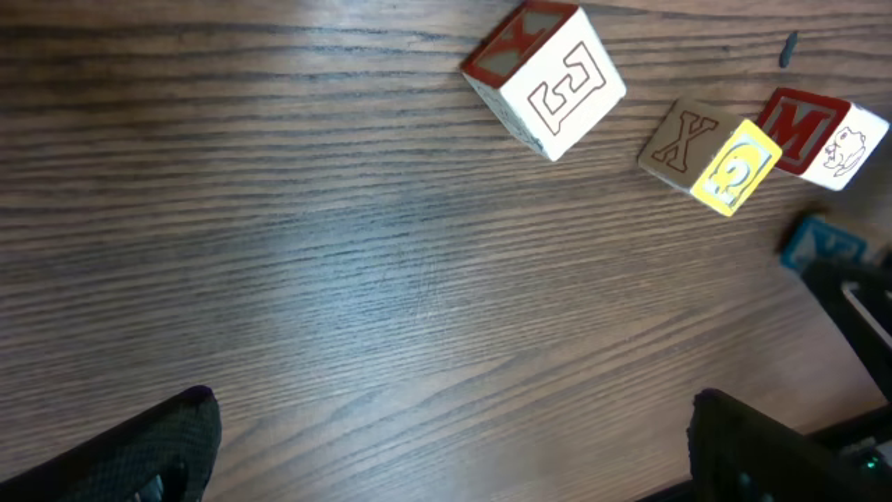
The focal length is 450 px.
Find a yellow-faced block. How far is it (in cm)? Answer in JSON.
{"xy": [711, 154], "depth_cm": 15.5}
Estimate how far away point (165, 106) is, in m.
0.121
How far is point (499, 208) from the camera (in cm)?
17.3
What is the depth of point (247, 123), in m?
0.129
